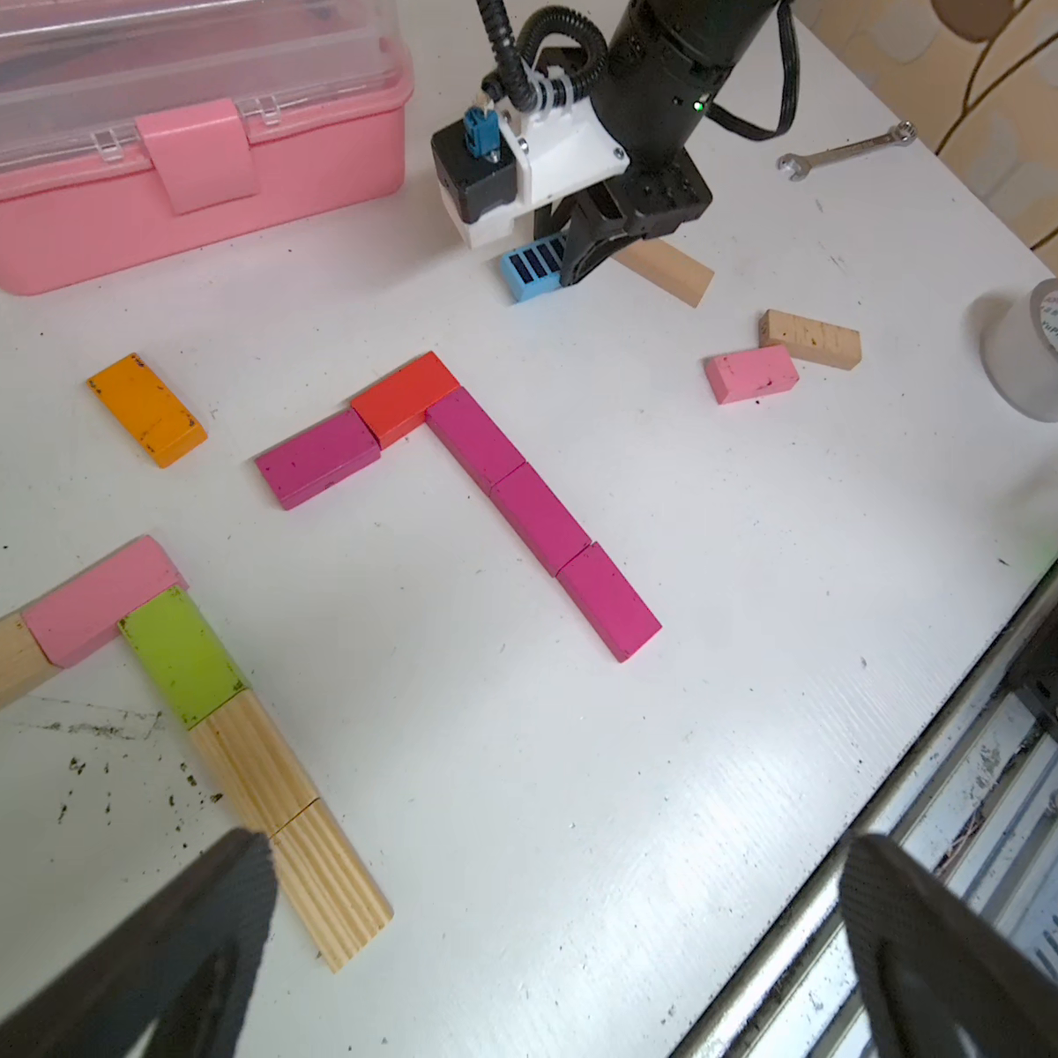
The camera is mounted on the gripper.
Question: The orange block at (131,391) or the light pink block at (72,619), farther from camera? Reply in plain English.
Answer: In terms of distance to the camera, between the orange block at (131,391) and the light pink block at (72,619) the larger belongs to the orange block.

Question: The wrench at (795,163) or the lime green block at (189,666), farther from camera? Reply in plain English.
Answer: In terms of distance to the camera, between the wrench at (795,163) and the lime green block at (189,666) the larger belongs to the wrench.

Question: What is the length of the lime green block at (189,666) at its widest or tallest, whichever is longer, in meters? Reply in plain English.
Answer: The physical length of the lime green block at (189,666) comes to roughly 0.058 m.

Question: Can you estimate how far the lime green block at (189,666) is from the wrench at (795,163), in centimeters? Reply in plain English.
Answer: The estimated distance from the lime green block at (189,666) to the wrench at (795,163) is 56.4 cm.

